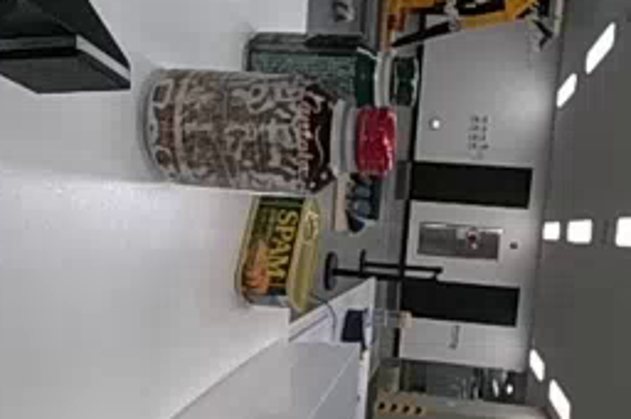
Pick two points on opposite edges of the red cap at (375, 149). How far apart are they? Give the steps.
True size ≈ 3.5 cm
Endpoints: (375, 109), (375, 173)
Size in the image = 173 - 109 = 64 px
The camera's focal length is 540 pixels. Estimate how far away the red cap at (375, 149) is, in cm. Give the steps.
Distance = focal length * true size / size in the image = 540 * 3.5 / 64 = 29.5 cm
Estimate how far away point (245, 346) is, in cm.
48.0
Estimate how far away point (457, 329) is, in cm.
780.9
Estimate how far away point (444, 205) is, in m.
7.401
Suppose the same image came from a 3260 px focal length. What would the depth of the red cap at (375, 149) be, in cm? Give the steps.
Distance = focal length * true size / size in the image = 3260 * 3.5 / 64 = 178.3 cm
